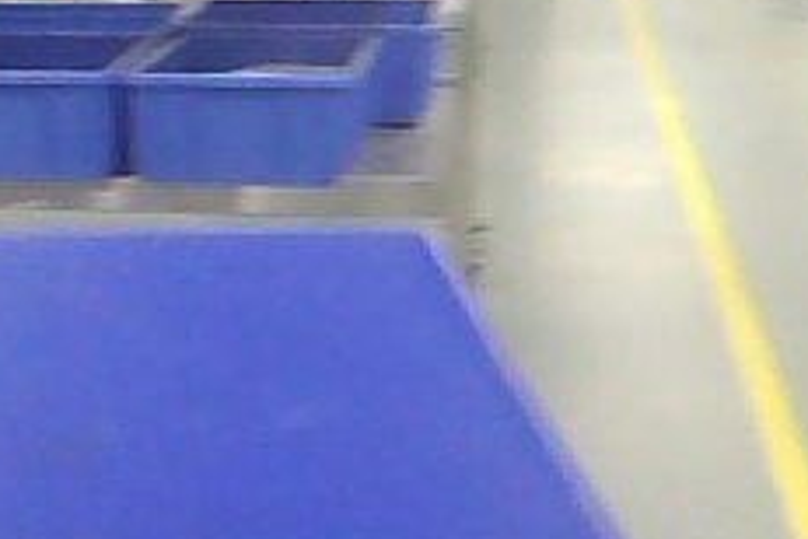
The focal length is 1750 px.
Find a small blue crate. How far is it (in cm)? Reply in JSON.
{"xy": [236, 103], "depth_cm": 253.2}
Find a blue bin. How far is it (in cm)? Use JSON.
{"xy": [12, 103], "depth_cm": 258.3}
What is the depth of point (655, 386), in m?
2.779
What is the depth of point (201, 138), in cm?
256.3
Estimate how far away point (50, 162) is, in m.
2.612
